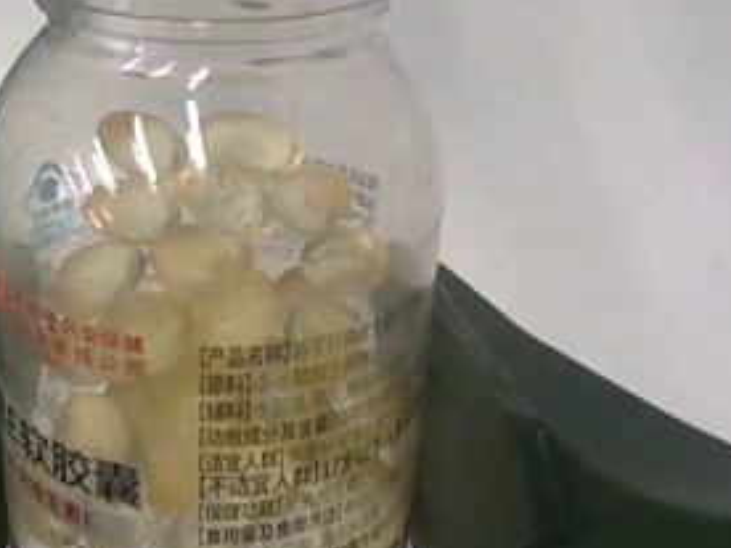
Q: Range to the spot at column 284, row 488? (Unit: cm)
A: It's 10.4 cm away.
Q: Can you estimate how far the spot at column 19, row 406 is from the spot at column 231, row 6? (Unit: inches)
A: About 1.9 in.
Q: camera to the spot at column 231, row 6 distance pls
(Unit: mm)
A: Somewhere near 88 mm.
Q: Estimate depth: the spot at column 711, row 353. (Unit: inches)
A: I'd estimate 15.9 in.
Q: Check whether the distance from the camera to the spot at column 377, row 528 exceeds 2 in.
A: Yes
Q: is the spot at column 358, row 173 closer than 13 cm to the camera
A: Yes
